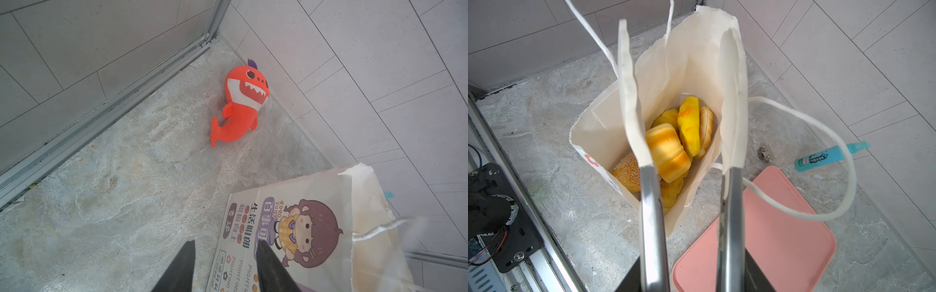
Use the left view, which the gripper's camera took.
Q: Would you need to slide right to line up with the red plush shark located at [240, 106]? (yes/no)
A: Yes
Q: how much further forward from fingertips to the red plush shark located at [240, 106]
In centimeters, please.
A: The red plush shark located at [240, 106] is 33.8 centimeters ahead.
